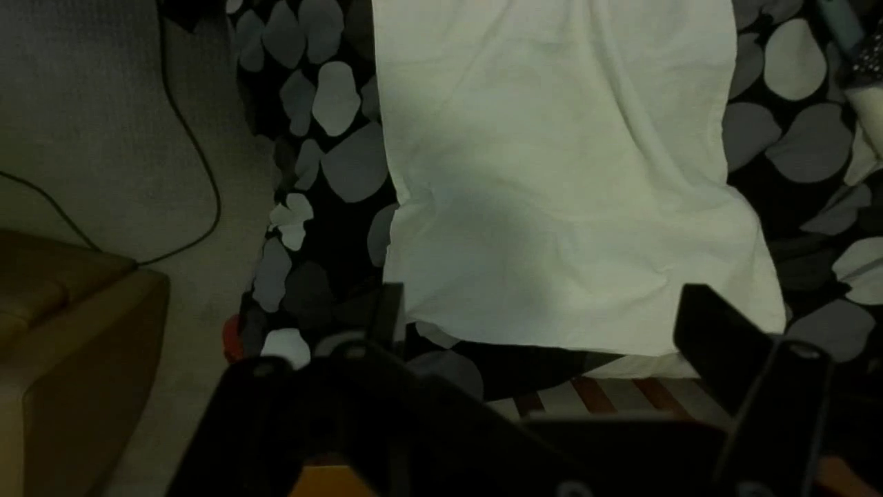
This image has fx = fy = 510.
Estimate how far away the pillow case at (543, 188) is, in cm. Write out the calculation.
Physical size ≈ 39.1 cm
Endpoints: (396, 188), (735, 188)
Apparent size = 735 − 396 = 339 px
Depth = focal length × physical size ÷ apparent size = 510 × 39.1 ÷ 339 = 58.8 cm
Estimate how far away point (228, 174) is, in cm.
130.5
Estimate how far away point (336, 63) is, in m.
0.587
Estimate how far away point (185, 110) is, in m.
1.262
